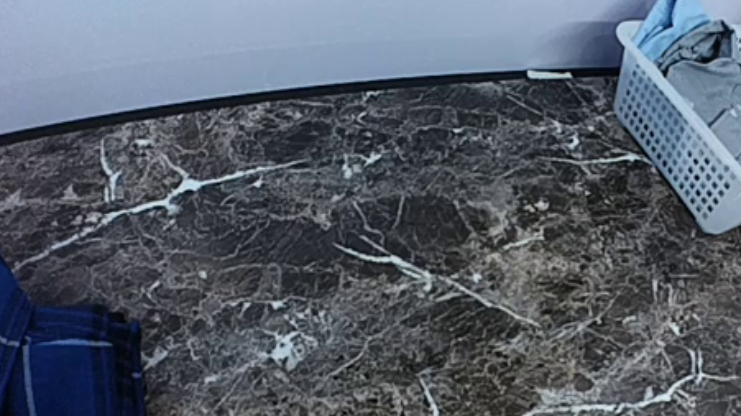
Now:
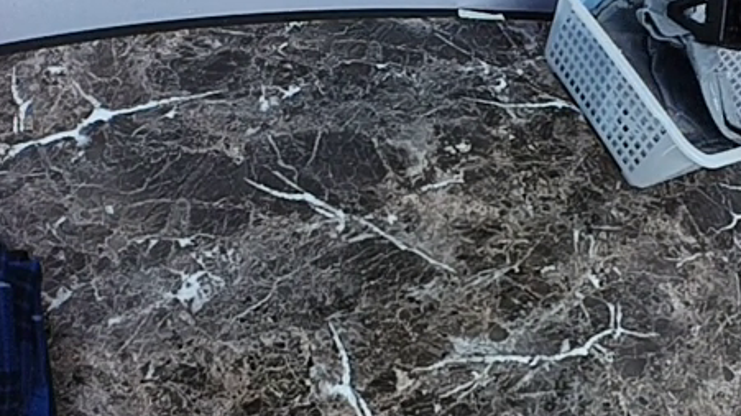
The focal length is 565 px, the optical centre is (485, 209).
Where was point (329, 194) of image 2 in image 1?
[415, 256]
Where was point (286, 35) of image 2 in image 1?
[364, 104]
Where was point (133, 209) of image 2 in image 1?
[226, 274]
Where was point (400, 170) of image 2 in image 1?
[482, 230]
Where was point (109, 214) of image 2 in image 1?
[202, 279]
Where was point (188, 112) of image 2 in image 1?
[274, 181]
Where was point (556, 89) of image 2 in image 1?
[627, 143]
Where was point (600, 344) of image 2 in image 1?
[682, 390]
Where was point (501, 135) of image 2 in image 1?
[578, 192]
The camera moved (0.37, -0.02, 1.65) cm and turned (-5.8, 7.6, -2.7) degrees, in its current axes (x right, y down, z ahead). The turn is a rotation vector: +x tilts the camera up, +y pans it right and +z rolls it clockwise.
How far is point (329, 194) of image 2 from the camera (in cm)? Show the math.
In image 1: (415, 256)
Lens distortion: small
Corrected for the turn = (415, 256) rotated by (5.8, -7.6, 2.7) degrees = (337, 194)
Disparity in x = 337 - 329 = 8 px, too small to triangulate
Depth ≈ 41.3 cm
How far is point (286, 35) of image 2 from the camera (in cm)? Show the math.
In image 1: (364, 104)
Lens distortion: too large to triangulate
Depth ≈ 47.8 cm
